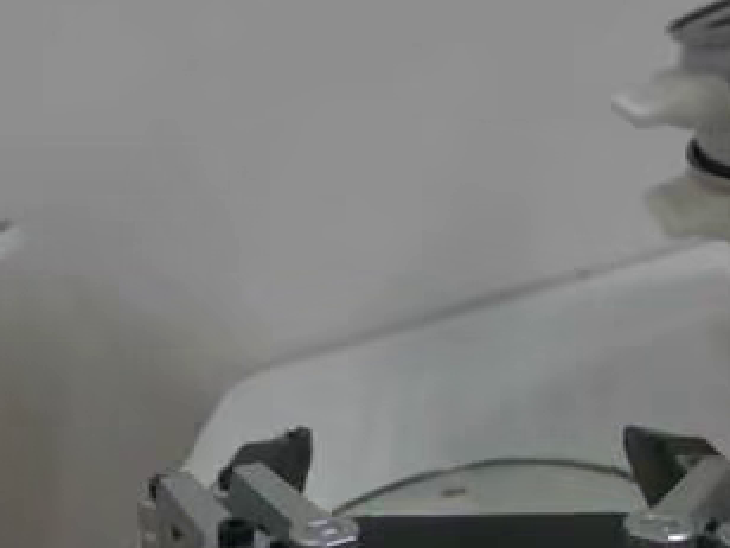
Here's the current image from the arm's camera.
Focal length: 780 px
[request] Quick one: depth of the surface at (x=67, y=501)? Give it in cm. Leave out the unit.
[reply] 86.6
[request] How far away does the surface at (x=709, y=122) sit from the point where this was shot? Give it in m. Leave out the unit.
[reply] 0.361
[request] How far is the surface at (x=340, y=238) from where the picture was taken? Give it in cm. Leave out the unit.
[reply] 74.3
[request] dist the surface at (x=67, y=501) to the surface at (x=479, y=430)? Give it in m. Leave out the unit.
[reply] 0.545
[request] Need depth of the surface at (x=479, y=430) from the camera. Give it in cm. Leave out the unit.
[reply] 51.6
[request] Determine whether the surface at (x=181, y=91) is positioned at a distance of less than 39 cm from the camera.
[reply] no
